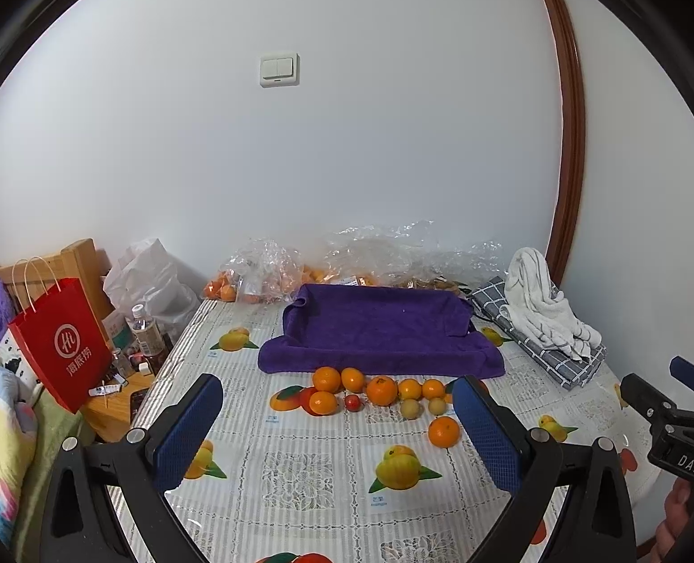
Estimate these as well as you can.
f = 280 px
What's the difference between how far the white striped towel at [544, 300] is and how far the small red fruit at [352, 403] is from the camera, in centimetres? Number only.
11
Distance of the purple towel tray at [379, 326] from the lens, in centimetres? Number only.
50
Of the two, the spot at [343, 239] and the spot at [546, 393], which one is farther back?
spot at [343, 239]
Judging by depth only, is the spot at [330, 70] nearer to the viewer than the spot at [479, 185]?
yes
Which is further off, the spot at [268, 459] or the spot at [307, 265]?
spot at [307, 265]
